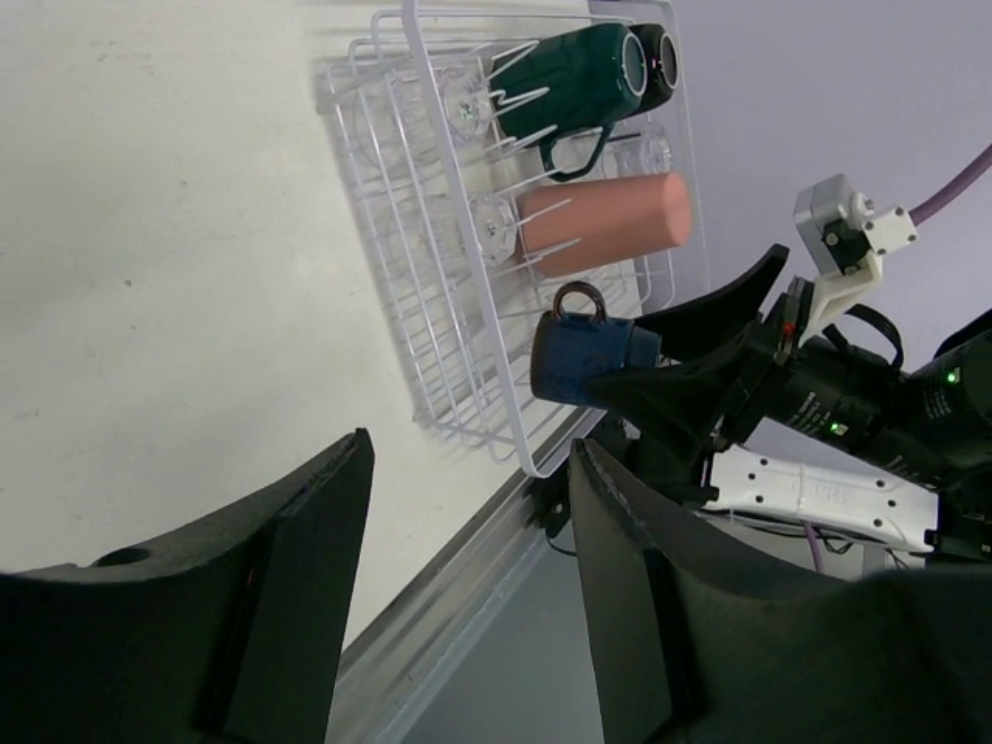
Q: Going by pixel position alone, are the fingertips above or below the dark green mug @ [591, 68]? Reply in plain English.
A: The fingertips appear below the dark green mug @ [591, 68] in the photo.
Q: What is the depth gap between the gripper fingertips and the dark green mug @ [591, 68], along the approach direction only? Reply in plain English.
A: In the pointing direction, the distance still to close between the jaws and the dark green mug @ [591, 68] is 16 inches.
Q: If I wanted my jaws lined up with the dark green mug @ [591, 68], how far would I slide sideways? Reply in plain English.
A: The side-to-side move that centers the gripper on the dark green mug @ [591, 68] is 3 inches right.
